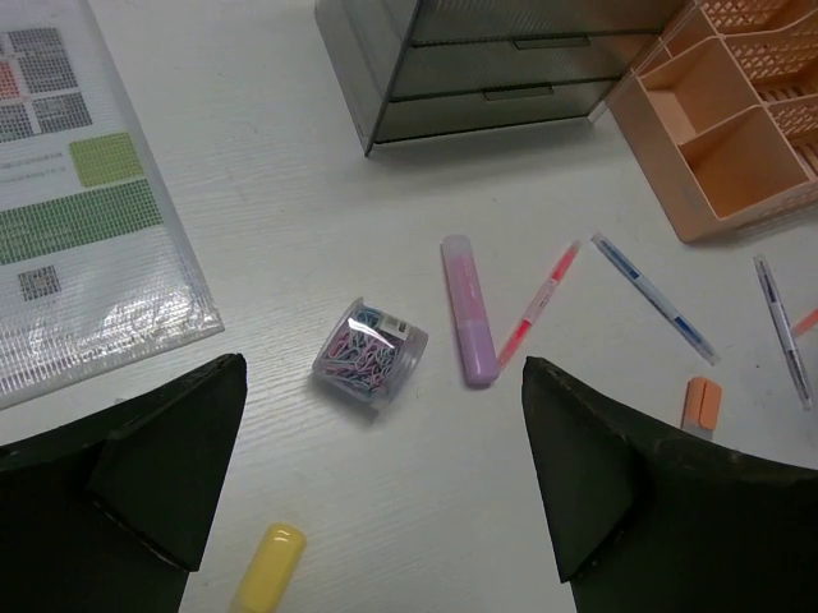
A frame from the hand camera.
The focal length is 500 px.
### If a wiper moved rightward across the whole photo, which would it pass later, the yellow highlighter located at (279,549) or the slim blue-and-white pen located at (615,256)?
the slim blue-and-white pen

### Would the yellow highlighter located at (279,549) have to move leftward in the image to sit directly above or below the slim blue-and-white pen located at (615,256)?
no

### Which half, top or bottom, does the thin pink-red pen located at (532,313) occupy after the frame is given a three-quarter turn anticlockwise?
bottom

### Scanning this photo from top to bottom, which of the yellow highlighter located at (279,549) or the slim blue-and-white pen located at (615,256) do you reach last?
the yellow highlighter

### If the screen darkens row by row starting at the bottom, which of the yellow highlighter located at (279,549) or the slim blue-and-white pen located at (615,256) goes dark first?
the yellow highlighter

### Say the thin pink-red pen located at (532,313) is blown rightward. Does it drift toward the edge or the middle of the image?
the edge

